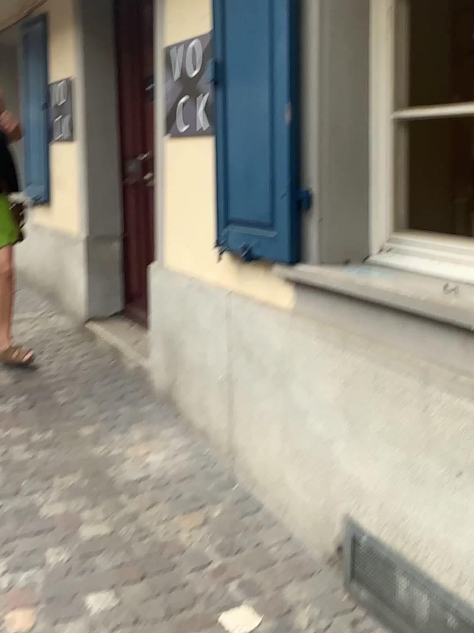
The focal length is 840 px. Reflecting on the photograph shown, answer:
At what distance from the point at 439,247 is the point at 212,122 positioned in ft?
3.71

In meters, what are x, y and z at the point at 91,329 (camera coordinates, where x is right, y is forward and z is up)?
(-0.87, 5.01, -0.07)

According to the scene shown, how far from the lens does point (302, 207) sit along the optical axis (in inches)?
99.6

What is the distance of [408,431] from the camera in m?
2.13

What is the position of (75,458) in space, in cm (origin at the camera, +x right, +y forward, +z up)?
(-64, 339, -56)

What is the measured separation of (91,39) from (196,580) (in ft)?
10.8

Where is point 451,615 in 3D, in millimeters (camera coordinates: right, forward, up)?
(510, 2054, -707)

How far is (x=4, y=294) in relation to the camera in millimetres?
4613

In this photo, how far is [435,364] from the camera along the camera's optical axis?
2030mm

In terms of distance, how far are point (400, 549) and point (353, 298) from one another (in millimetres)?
664

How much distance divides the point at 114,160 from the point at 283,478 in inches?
99.3

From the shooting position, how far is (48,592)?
8.30 ft

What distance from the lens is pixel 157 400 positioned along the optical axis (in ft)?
12.9

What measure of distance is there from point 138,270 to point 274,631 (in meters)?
2.62

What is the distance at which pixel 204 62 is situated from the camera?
10.3 ft

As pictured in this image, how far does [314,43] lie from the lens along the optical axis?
242cm

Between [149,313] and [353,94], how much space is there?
1.72 metres

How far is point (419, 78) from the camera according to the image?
2648 millimetres
